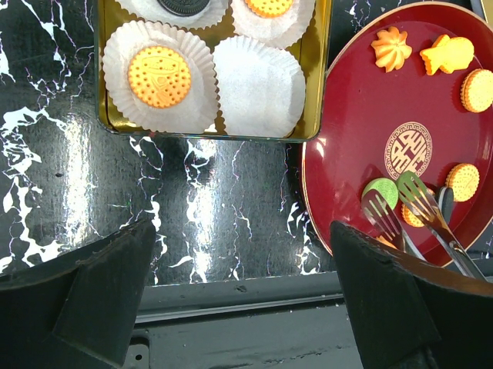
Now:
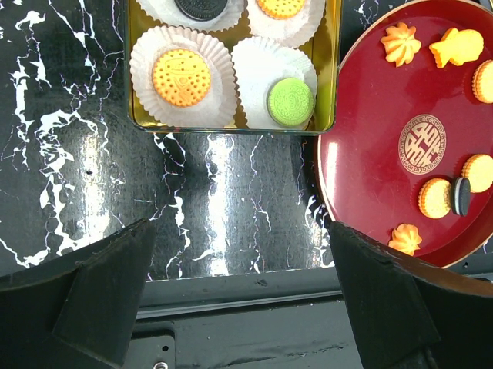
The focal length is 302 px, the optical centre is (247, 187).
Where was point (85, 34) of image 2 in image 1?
[54, 26]
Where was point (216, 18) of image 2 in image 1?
[198, 13]
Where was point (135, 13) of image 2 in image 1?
[110, 5]
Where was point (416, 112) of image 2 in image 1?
[403, 120]
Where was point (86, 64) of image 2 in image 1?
[55, 58]
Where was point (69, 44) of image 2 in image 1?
[36, 35]
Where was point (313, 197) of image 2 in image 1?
[296, 204]
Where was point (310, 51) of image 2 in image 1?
[297, 52]
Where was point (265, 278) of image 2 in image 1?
[244, 284]
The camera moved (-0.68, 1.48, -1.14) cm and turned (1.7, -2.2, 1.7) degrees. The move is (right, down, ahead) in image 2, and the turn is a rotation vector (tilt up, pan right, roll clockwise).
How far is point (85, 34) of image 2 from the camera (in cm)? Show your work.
Match in image 1: (54, 26)
Lens distortion: small
Corrected for the turn = (54, 26) rotated by (-1.7, 2.2, -1.7) degrees = (68, 46)
Parallax in x = 68 - 85 = -17 px
Pixels from centre = 68 - 247 = -179 px
Depth = (focal length * move right - pixels from centre * move ahead) / parallax = (302 * (-0.68) - (-179) * (-1.14)) / (-17) = (-205.36 - 204.06) / (-17) = -409.42 / (-17) = 24.1 cm
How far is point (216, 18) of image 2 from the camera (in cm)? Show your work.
Match in image 1: (198, 13)
Lens distortion: small
Corrected for the turn = (198, 13) rotated by (-1.7, 2.2, -1.7) degrees = (206, 27)
Parallax in x = 206 - 216 = -10 px
Pixels from centre = 206 - 247 = -41 px
Depth = (focal length * move right - pixels from centre * move ahead) / parallax = (302 * (-0.68) - (-41) * (-1.14)) / (-10) = (-205.36 - 46.74) / (-10) = -252.1 / (-10) = 25.2 cm
